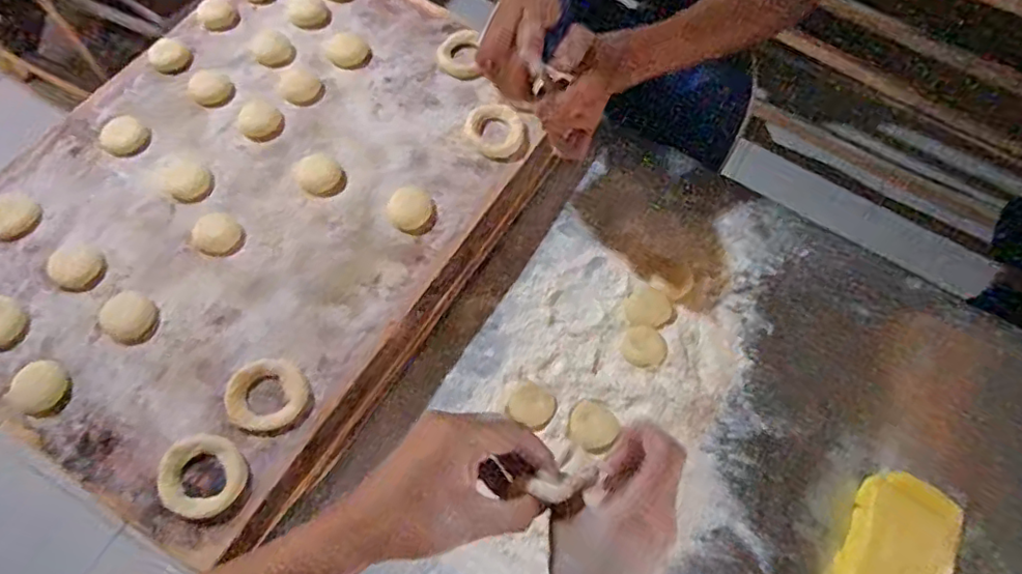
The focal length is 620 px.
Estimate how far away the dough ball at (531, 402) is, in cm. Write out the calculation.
Opposite edges: (510, 394), (553, 417)
Actual size ≈ 4.7 cm
Size in pixels = √((553 − 510)² + (417 − 394)²) = 49 px
Distance = focal length × actual size / size in pixels = 620 × 4.7 / 49 = 59.5 cm
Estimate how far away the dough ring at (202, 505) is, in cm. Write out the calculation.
Opposite edges: (156, 476), (249, 476)
Actual size ≈ 7.5 cm
Size in pixels = 249 − 156 = 93 px
Distance = focal length × actual size / size in pixels = 620 × 7.5 / 93 = 50.0 cm
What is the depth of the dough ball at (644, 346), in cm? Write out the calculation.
Opposite edges: (620, 346), (667, 346)
Actual size ≈ 4.7 cm
Size in pixels = 667 − 620 = 47 px
Distance = focal length × actual size / size in pixels = 620 × 4.7 / 47 = 62.0 cm
